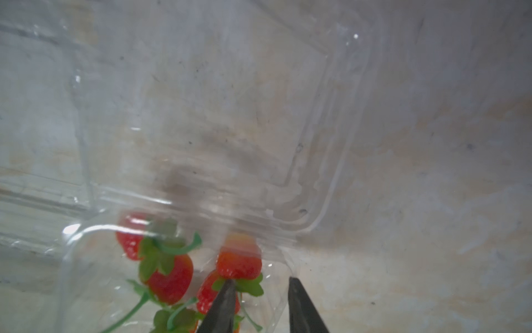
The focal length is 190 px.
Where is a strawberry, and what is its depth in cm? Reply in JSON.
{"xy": [239, 262], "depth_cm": 10.1}
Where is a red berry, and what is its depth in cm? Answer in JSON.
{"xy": [169, 287], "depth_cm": 9.7}
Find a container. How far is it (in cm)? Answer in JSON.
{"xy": [183, 111], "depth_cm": 9.8}
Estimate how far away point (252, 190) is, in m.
0.108
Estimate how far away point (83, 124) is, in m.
0.100
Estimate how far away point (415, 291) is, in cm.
12.5
